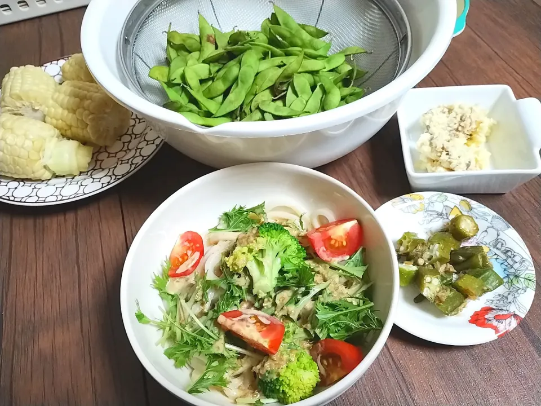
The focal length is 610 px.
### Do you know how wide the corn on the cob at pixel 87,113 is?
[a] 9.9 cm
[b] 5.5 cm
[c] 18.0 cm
b

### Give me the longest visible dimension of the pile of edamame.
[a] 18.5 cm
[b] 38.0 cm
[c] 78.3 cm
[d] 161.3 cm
a

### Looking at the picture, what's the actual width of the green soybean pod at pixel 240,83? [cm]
1.2 cm

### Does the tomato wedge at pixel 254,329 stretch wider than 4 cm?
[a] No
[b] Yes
a

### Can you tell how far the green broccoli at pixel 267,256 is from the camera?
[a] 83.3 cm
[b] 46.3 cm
b

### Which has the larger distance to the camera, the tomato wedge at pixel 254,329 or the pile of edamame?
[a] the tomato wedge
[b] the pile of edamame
b

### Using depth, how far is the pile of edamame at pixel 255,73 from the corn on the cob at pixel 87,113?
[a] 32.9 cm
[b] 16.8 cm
b

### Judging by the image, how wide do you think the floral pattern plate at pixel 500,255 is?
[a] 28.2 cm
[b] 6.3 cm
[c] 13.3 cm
c

